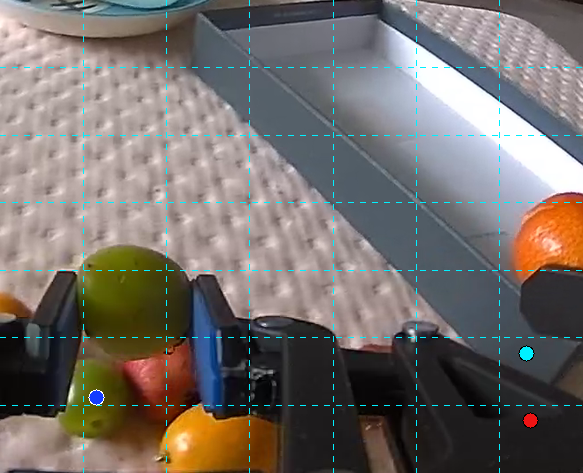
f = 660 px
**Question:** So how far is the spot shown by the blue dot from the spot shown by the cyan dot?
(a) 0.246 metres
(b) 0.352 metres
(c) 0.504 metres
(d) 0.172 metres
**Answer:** d

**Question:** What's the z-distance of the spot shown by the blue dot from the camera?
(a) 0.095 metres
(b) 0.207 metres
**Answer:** b

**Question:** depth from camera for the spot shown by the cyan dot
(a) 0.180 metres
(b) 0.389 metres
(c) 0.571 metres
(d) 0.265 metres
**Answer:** d

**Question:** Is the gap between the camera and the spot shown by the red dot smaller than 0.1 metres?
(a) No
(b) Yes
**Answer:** b

